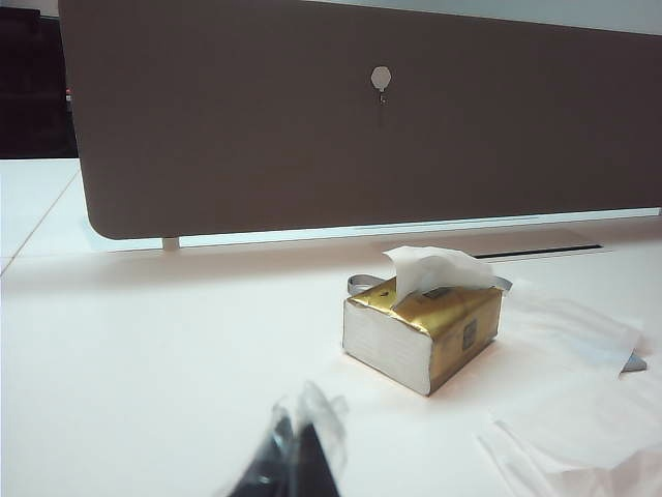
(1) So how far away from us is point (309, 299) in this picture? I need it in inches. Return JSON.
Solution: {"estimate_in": 22}
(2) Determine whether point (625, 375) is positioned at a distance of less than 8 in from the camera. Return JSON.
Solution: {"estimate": false}
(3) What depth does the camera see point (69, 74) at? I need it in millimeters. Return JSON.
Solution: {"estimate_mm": 566}
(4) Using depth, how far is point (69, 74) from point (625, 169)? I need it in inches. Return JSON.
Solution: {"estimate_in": 37}
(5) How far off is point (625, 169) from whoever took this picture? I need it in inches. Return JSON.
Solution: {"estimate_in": 36}
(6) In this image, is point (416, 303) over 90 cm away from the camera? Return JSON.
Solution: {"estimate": false}
